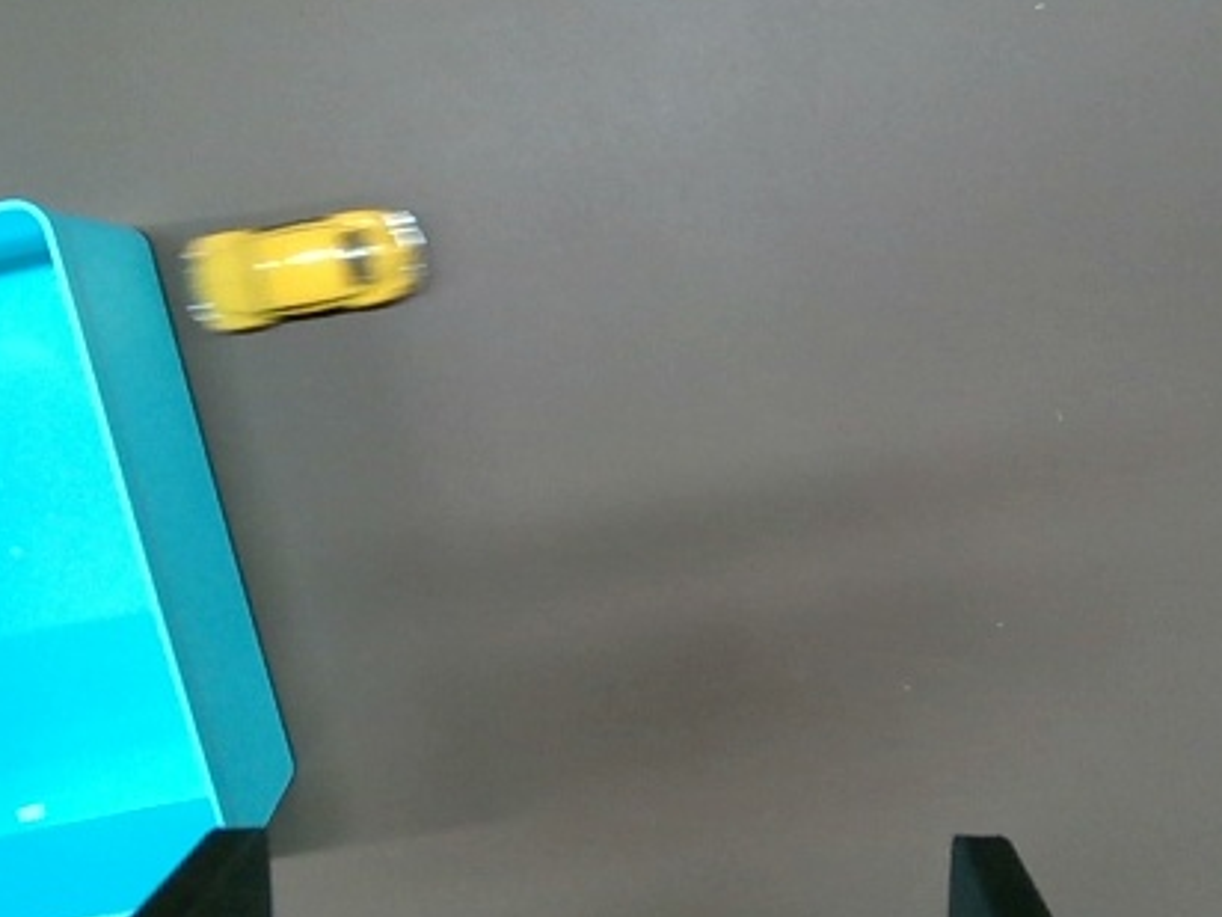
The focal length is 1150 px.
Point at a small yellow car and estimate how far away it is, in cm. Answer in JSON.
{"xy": [345, 259], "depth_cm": 54.8}
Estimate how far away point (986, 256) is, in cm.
56.4
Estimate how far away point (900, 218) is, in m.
0.562
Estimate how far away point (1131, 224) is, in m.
0.560
